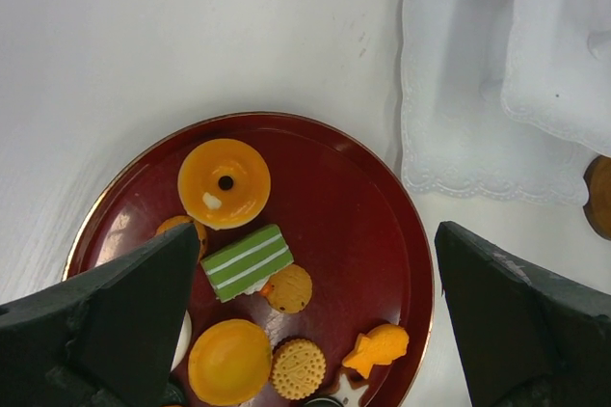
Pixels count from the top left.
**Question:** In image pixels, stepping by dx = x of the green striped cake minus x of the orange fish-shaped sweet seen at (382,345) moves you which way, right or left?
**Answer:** left

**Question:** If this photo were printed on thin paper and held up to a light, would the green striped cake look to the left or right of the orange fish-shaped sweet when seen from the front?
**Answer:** left

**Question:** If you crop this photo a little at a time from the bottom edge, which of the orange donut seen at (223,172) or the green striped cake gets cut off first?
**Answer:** the green striped cake

